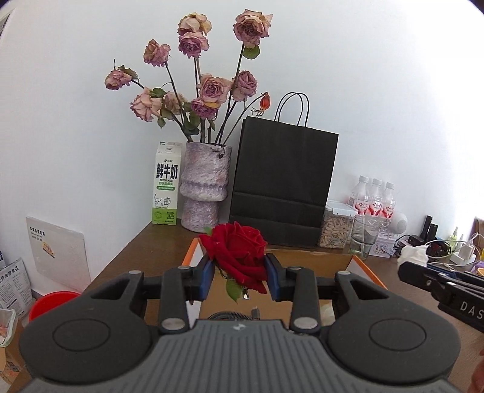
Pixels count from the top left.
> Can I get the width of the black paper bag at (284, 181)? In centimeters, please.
The width of the black paper bag at (284, 181) is 25.7 cm.
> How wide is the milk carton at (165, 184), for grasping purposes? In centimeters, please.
The width across the milk carton at (165, 184) works out to 7.0 cm.
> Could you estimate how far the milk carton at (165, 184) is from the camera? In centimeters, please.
From the viewpoint of this photo, the milk carton at (165, 184) is 60.0 cm away.
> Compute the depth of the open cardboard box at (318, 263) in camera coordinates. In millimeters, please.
In this image, the depth of the open cardboard box at (318, 263) is roughly 429 mm.
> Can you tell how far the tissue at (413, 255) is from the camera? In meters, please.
From where the picture was taken, the tissue at (413, 255) is about 0.162 m away.
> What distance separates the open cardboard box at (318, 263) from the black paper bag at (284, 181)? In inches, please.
The distance of the open cardboard box at (318, 263) from the black paper bag at (284, 181) is about 9.4 in.
